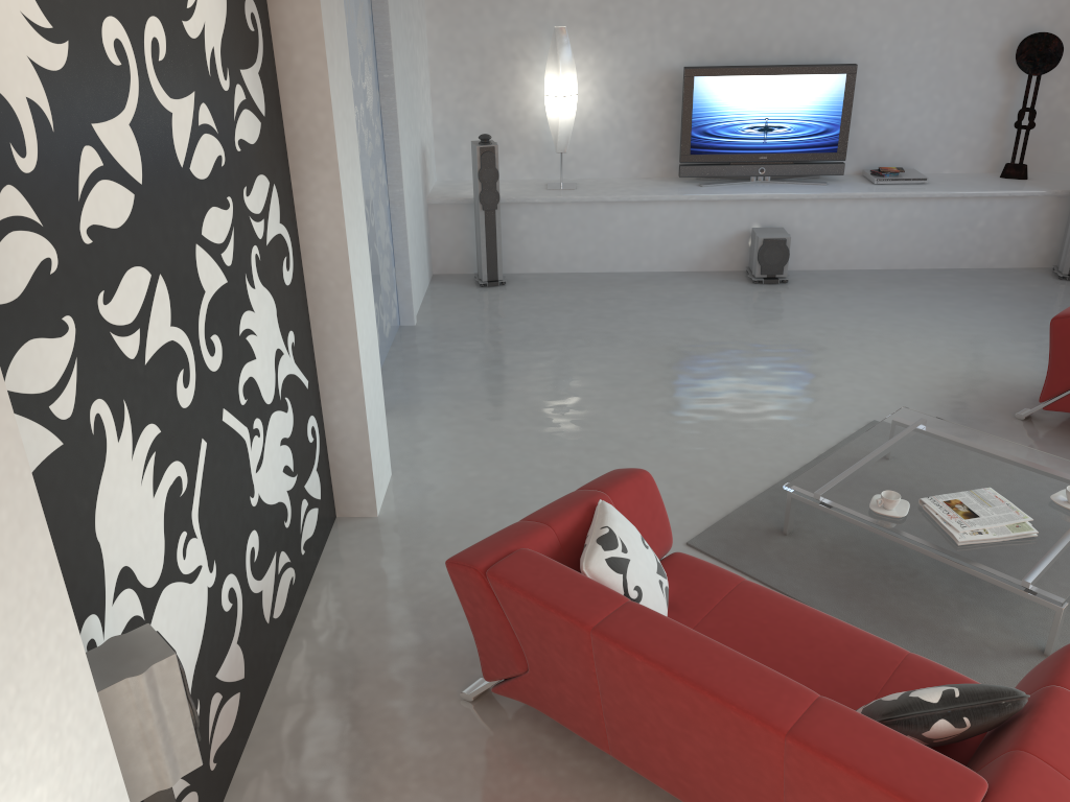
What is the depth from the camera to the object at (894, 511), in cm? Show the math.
Edge pixels: (869, 505), (910, 505)
Real span across the view ~ 17.0 cm
Span in the image = 910 - 869 = 41 px
Focal length ~ 930 px
Depth = focal length * real span / span in the image = 930 * 17.0 / 41 = 385.6 cm
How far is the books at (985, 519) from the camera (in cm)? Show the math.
Edge pixels: (920, 499), (1037, 534)
Real span across the view ~ 50.3 cm
Span in the image = sqrt((1037 - 920)**2 + (534 - 499)**2) = 122 px
Depth = focal length * real span / span in the image = 930 * 50.3 / 122 = 383.4 cm
